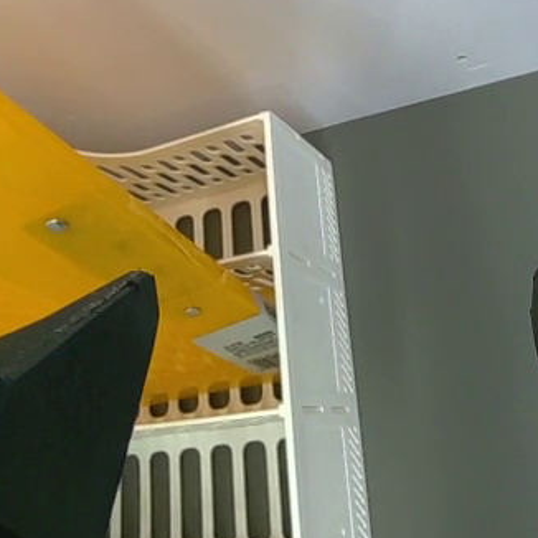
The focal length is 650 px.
How much reach is still needed along the approach axis to get level with the white slotted bin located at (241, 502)? (Unit: millimetres) Digits only.

31

How far does the white slotted bin sit to either side of the jaws? (Unit: millimetres) Digits only. Positive means right.

-60

